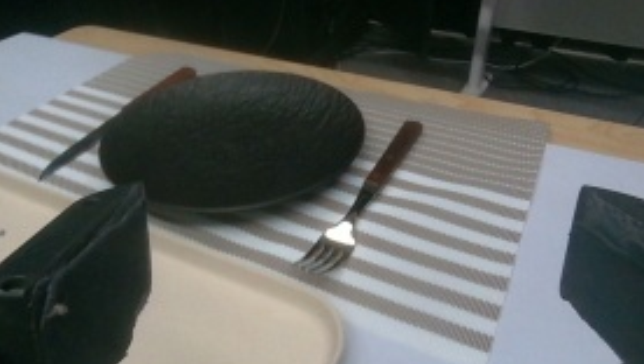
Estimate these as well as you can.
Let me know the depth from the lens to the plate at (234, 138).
Depth: 0.418 meters.
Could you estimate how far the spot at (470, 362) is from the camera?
0.258 meters from the camera.
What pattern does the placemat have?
The placemat has alternating white and grey-brown stripes.
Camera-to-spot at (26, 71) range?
0.557 meters from the camera.
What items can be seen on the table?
Plate, fork, knife, placemat and tray
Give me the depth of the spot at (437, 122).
That's 0.456 meters.
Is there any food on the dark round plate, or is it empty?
It is empty
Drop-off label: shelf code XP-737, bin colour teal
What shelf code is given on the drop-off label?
XP-737
